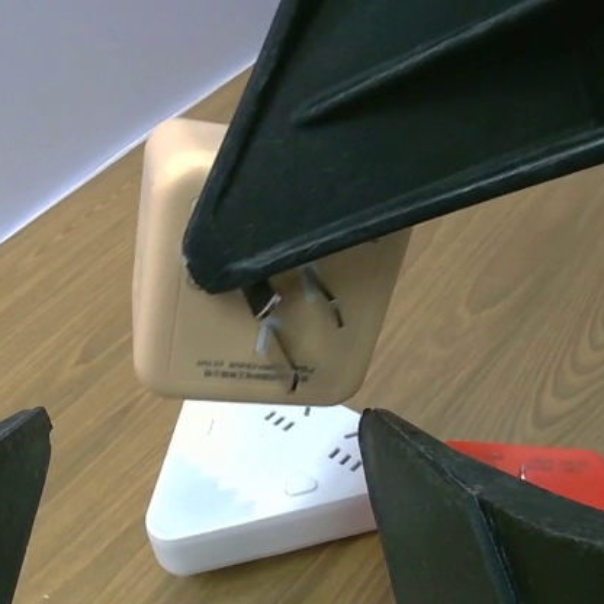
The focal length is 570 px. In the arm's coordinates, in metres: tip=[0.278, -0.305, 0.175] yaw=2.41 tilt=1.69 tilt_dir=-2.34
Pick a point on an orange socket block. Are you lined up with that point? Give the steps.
Orange socket block: at (569, 472)
Going straight down, the gripper lands at: (205, 418)
Error right in the image ~ 0.108 m
Error up in the image ~ 0.024 m (measured in the arm's xy plane; from this camera angle, the point appears below the landing spot)
Image right, in the arm's axes = (cos(yaw), sin(yaw)) = (cos(2.41), sin(2.41)) = (-0.744, 0.668)
Image up, in the arm's axes = (-sin(yaw), cos(yaw)) = (-0.668, -0.744)
Move = error right * image right + error up * image up = 0.108 * (-0.744, 0.668) + 0.024 * (-0.668, -0.744) = (-0.096, 0.054) m
Goal = tip + move = (0.278, -0.305) + (-0.096, 0.054) = (0.182, -0.251) m
Length of the move = sqrt((-0.096)**2 + 0.054**2) = 0.110 m
Lined up (within 0.02 m)? 0.110 >= 0.02, so no
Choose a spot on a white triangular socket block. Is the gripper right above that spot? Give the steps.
White triangular socket block: at (260, 479)
Going straight down, the gripper lands at: (205, 418)
Error right in the image ~ -0.014 m (measured in the arm's xy plane; from this camera angle, the point appears right of the landing spot)
Error up in the image ~ 0.057 m (measured in the arm's xy plane; from this camera angle, the point appears below the landing spot)
Image right, in the arm's axes = (cos(yaw), sin(yaw)) = (cos(2.41), sin(2.41)) = (-0.744, 0.668)
Image up, in the arm's axes = (-sin(yaw), cos(yaw)) = (-0.668, -0.744)
Move = error right * image right + error up * image up = -0.014 * (-0.744, 0.668) + 0.057 * (-0.668, -0.744) = (-0.028, -0.052) m
Goal = tip + move = (0.278, -0.305) + (-0.028, -0.052) = (0.250, -0.357) m
Length of the move = sqrt((-0.028)**2 + (-0.052)**2) = 0.059 m
Lined up (within 0.02 m)? 0.059 >= 0.02, so no
